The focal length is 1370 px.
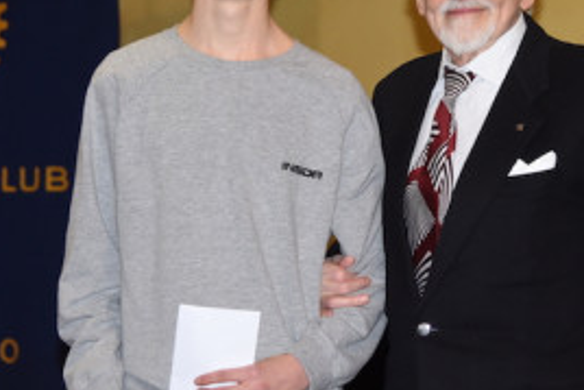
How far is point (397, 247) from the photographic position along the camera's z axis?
83.4 inches

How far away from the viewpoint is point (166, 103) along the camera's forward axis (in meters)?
1.97

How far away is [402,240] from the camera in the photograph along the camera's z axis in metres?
2.11

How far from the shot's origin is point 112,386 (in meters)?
1.91

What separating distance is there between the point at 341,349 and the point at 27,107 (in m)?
3.06

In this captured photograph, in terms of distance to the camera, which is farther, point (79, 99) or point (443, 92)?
point (79, 99)

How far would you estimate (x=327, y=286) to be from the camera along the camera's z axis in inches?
78.4

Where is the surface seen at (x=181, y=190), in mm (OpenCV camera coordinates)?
(-154, -7, 1936)

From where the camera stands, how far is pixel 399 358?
82.2 inches

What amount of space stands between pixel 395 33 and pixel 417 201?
277 cm

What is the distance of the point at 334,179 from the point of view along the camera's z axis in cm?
197

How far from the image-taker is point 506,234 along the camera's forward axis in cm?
199

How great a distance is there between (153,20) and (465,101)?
3.47 metres

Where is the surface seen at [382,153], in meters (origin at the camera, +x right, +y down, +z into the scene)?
(0.14, -0.06, 2.13)

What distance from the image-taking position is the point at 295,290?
6.34 ft

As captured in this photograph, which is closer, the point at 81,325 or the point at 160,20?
the point at 81,325

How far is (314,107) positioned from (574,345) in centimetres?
51

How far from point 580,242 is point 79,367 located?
739 millimetres

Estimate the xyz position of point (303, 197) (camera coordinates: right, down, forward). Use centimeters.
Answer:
(2, 0, 195)

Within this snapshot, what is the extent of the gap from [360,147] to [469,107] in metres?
0.23
